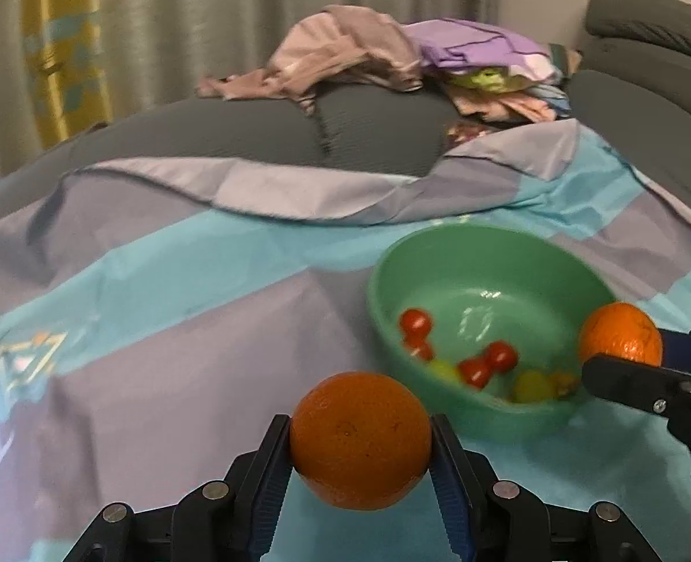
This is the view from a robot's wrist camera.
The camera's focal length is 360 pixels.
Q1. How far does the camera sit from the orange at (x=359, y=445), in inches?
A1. about 3.5 in

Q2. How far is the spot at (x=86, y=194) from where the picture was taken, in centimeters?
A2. about 40.6 cm

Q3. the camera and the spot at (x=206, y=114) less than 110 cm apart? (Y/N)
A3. Y

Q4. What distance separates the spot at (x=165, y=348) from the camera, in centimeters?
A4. about 28.4 cm

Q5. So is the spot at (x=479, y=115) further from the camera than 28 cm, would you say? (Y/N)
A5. Y

